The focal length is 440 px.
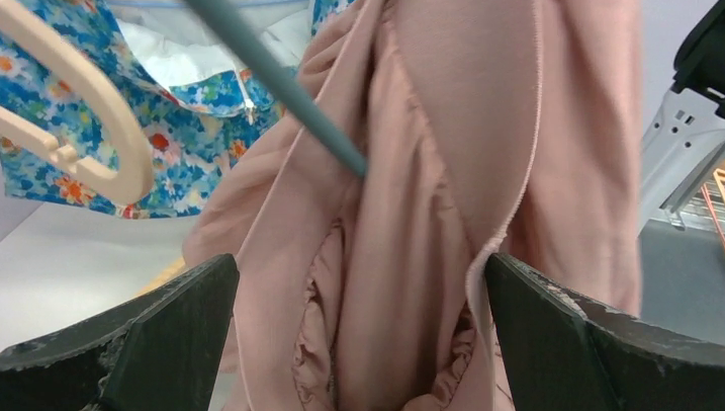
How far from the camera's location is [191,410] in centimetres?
11.1

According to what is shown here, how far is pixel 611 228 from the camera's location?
0.425ft

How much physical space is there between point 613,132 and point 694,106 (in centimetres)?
37.1

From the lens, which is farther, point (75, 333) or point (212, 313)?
point (212, 313)

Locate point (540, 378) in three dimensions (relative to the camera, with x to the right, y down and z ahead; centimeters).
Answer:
(4.3, 4.1, 10.4)

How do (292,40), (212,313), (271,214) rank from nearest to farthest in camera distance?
(212,313), (271,214), (292,40)

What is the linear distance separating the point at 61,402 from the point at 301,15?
482 millimetres

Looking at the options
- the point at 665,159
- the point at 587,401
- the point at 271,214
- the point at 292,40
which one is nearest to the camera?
the point at 587,401

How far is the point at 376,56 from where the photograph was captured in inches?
5.53

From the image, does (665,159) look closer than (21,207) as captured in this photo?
Yes

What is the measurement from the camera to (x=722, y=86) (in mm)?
383

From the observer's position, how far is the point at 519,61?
0.12 metres

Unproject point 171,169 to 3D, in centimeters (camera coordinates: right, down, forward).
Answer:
(-23.0, -4.3, 52.8)

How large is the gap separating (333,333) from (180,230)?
0.55 metres

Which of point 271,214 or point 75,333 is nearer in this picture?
point 75,333

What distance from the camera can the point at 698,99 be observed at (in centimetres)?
39.5

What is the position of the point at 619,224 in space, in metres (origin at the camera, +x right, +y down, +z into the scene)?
(0.077, 0.006, 0.129)

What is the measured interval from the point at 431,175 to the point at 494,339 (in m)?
0.06

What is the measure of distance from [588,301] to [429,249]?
6.0 cm

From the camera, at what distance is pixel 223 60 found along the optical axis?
46.7 centimetres

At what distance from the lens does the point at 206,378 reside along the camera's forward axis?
121 mm

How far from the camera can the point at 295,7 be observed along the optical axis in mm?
483

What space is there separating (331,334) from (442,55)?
0.372 feet
